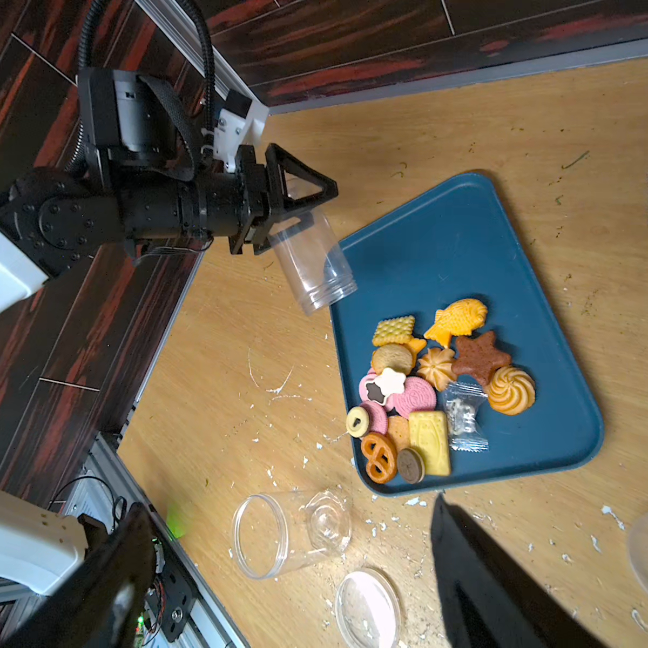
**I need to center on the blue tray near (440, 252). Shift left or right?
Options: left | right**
right

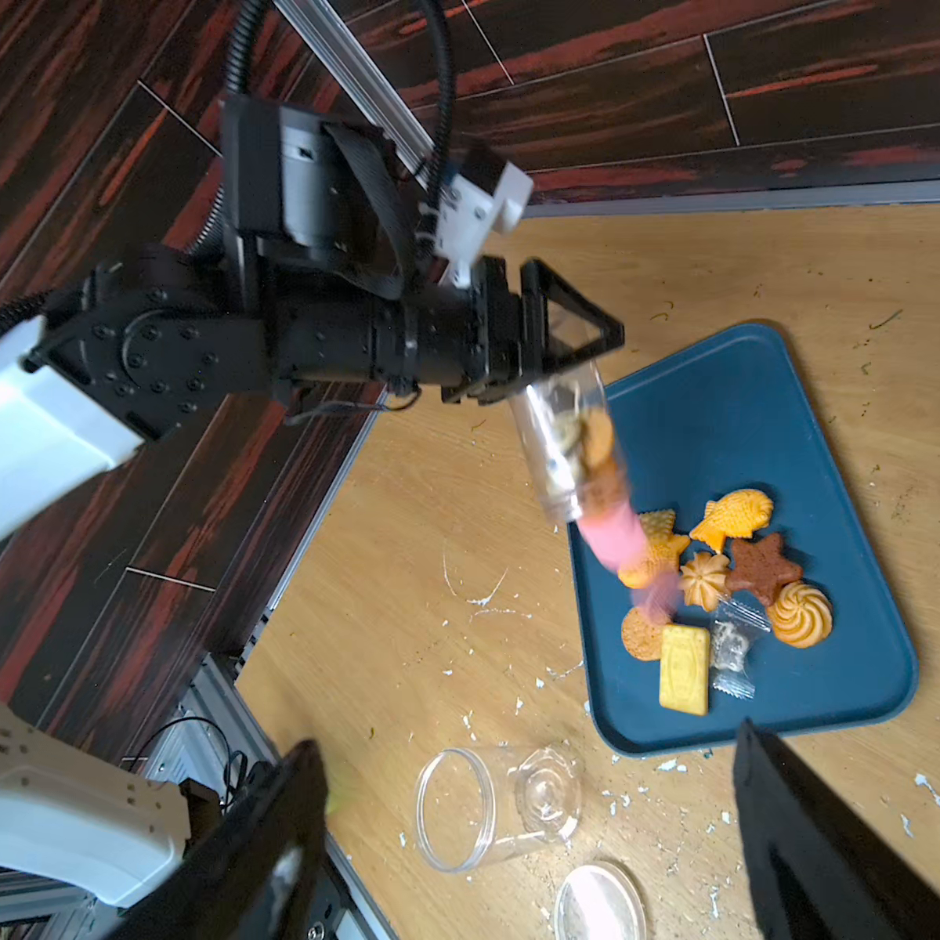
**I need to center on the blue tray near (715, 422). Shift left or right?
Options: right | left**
right

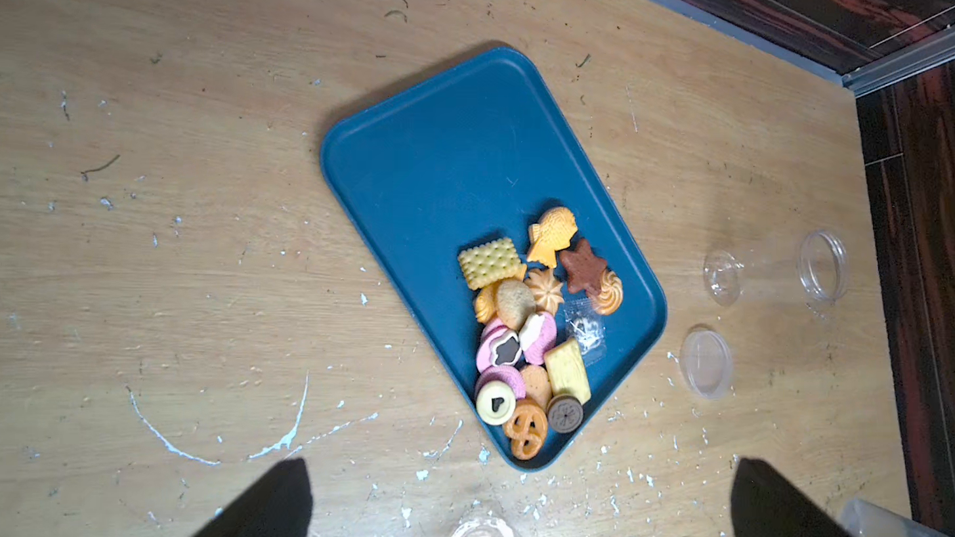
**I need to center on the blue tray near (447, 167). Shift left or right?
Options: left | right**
left

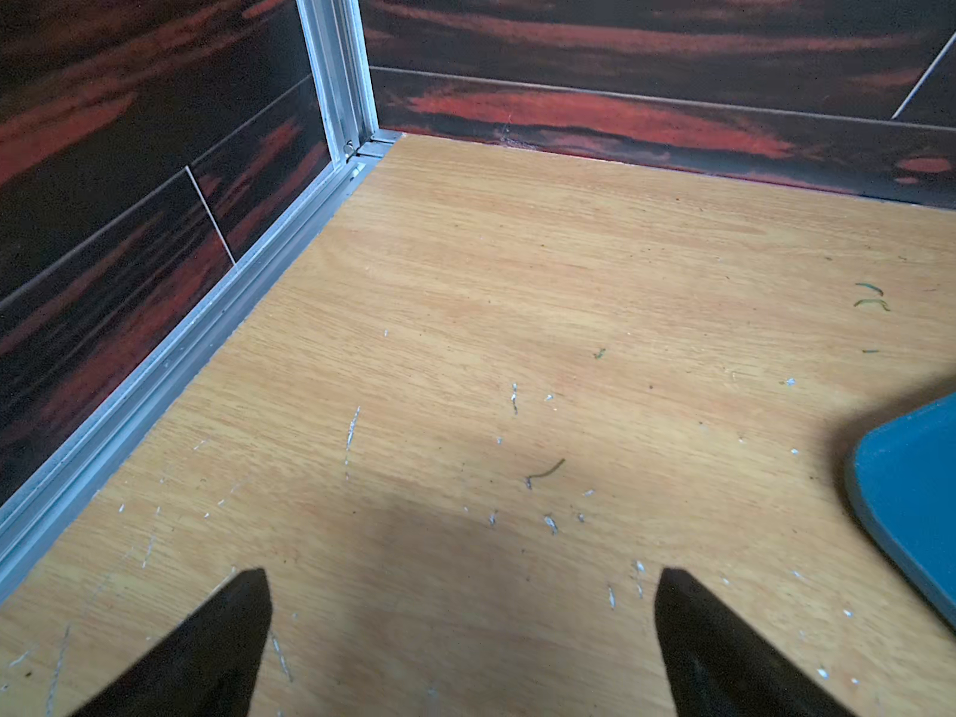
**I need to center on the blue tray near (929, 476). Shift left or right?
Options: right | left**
right

